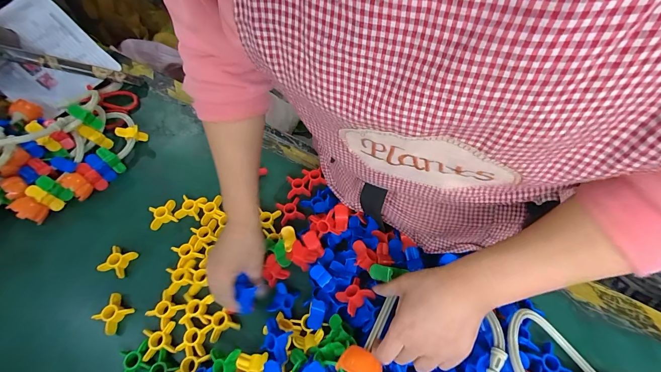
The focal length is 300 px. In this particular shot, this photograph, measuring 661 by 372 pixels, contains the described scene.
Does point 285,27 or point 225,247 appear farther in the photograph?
point 225,247

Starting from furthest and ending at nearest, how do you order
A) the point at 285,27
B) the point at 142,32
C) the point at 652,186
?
the point at 142,32, the point at 652,186, the point at 285,27

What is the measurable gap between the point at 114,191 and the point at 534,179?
62.4 cm

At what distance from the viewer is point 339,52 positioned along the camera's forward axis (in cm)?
17.0

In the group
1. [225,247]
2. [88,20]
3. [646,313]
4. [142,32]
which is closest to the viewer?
[225,247]

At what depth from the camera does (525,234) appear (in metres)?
0.270

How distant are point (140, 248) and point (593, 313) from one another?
694mm

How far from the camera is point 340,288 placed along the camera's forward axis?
416mm

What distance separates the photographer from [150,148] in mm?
597

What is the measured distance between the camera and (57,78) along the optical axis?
2.118ft

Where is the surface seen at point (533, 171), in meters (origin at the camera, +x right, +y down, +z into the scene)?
(0.125, -0.009, 0.187)

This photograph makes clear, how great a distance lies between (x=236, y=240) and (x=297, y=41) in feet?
0.878

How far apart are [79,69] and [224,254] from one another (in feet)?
1.944

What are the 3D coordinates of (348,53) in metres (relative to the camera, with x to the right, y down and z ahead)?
(0.010, -0.074, 0.168)

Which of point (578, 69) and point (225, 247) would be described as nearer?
point (578, 69)

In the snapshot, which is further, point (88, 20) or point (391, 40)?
point (88, 20)

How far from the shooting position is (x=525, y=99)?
0.453 ft

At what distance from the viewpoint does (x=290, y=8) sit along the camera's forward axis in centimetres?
17.2

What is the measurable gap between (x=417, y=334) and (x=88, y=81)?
2.546 feet

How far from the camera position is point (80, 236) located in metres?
0.490

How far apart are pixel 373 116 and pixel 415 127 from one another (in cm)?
2.6

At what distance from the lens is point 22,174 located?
50.8 centimetres

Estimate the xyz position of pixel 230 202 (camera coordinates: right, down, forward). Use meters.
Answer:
(-0.122, 0.020, 0.371)
